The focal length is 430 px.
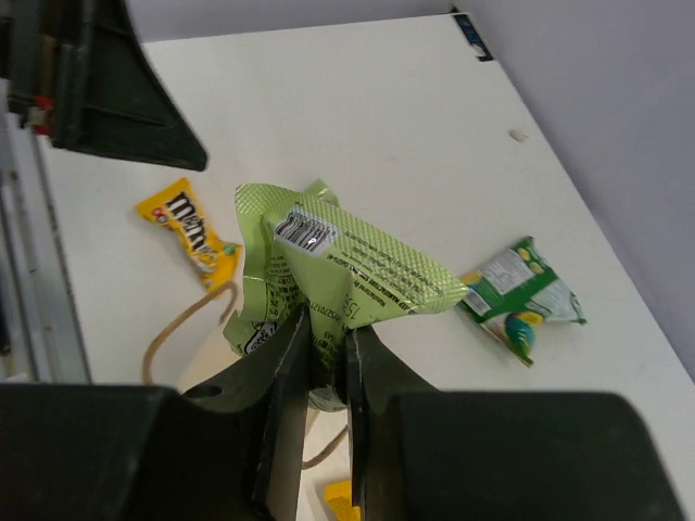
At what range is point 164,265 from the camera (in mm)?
472

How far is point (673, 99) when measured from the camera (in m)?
0.51

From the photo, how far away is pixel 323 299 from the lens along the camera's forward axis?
0.408 ft

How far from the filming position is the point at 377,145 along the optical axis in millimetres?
603

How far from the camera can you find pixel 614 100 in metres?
0.58

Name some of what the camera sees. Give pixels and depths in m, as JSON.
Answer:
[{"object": "green-and-white bag", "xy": [519, 299], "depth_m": 0.521}, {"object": "pale green packet", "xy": [337, 271], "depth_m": 0.123}]

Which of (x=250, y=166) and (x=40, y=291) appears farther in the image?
(x=250, y=166)

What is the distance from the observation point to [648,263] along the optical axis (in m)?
0.60

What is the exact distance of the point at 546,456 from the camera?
1.22 inches

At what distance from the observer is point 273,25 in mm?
671

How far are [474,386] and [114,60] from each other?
0.47 metres

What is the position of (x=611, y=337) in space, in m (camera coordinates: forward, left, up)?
(0.576, -0.361, -0.096)

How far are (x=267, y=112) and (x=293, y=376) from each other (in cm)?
55.2

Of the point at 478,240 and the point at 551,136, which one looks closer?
the point at 478,240

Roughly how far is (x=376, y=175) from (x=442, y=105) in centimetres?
18.4

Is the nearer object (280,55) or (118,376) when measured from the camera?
(118,376)

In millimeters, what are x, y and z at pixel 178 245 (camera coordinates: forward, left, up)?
(483, 193, 24)

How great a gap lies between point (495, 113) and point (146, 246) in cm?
55.8
